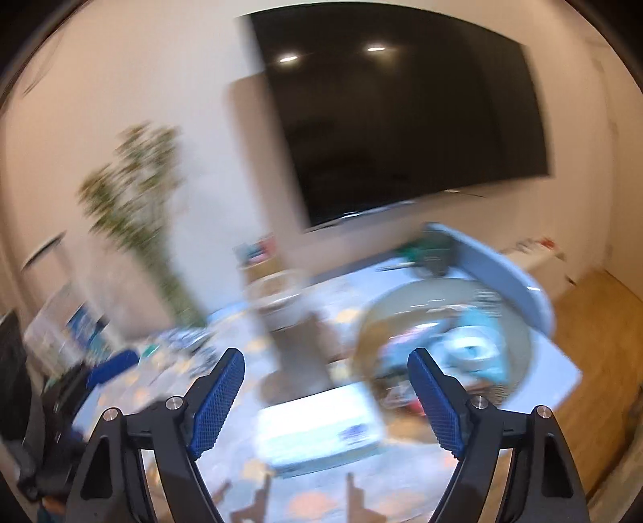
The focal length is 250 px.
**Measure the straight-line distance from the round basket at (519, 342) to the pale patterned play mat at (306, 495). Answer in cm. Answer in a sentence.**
I'd say 35.8 centimeters.

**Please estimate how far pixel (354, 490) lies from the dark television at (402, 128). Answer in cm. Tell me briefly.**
About 66.0 centimeters, straight-line.

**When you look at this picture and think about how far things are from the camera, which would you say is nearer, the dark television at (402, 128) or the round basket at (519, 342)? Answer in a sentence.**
The round basket is in front.

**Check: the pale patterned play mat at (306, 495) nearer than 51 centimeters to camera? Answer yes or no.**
yes

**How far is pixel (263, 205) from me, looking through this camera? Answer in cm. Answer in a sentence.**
I'd say 58.0 centimeters.

